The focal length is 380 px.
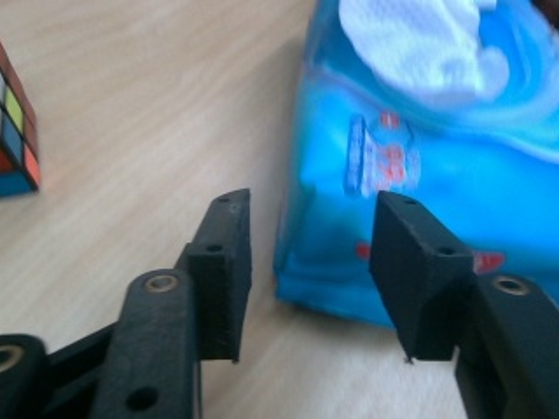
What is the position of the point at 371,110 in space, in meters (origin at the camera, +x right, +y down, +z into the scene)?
(0.037, -0.040, 0.153)

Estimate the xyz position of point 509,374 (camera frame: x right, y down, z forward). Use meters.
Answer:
(0.033, 0.024, 0.055)

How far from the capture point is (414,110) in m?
0.154

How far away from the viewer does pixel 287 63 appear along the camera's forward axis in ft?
0.885

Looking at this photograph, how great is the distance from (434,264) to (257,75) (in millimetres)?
216

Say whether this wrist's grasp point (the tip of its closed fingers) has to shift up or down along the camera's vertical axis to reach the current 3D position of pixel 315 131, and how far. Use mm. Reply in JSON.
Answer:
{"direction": "up", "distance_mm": 37}

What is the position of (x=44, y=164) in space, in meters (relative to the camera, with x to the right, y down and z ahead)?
(-0.122, -0.023, 0.195)

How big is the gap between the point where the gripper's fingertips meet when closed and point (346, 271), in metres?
0.041

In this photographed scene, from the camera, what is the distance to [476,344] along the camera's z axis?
0.226 ft

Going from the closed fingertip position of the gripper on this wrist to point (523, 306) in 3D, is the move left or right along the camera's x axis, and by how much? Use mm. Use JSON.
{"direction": "right", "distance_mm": 31}

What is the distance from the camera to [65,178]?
192mm

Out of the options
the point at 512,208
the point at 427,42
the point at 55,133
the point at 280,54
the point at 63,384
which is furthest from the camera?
the point at 280,54

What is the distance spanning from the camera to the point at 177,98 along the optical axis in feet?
0.771

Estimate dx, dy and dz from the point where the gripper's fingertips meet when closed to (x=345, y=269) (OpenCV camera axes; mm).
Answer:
(16, 16, 32)

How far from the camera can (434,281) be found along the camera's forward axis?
73 millimetres

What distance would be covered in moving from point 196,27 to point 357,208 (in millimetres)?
218

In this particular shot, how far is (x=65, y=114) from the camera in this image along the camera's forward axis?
215mm

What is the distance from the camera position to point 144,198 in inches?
7.57

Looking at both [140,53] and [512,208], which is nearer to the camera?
[512,208]

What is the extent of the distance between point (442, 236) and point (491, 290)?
1.5 cm

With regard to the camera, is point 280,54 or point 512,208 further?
point 280,54

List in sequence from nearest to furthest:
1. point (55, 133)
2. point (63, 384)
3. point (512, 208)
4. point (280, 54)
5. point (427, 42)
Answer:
1. point (63, 384)
2. point (512, 208)
3. point (427, 42)
4. point (55, 133)
5. point (280, 54)

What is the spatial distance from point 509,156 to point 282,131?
12.4 centimetres

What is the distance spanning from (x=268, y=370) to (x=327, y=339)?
29mm

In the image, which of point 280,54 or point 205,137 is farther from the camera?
point 280,54

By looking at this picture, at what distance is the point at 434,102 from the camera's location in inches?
5.99

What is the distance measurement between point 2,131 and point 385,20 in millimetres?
166
